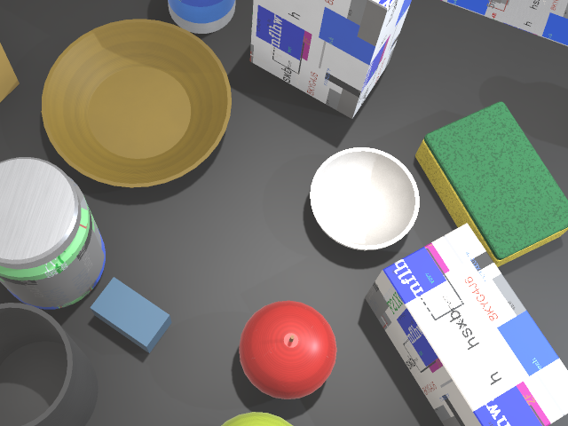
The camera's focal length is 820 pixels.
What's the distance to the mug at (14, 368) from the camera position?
56.3 cm

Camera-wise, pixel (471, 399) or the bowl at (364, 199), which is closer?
pixel (471, 399)

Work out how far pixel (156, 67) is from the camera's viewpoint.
65.1 cm

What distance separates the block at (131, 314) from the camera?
56.1 cm

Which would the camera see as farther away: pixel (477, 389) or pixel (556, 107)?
pixel (556, 107)

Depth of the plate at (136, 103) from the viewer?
64.0 cm

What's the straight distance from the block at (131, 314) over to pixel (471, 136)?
27.9 cm

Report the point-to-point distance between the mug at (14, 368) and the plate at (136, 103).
22.0 cm

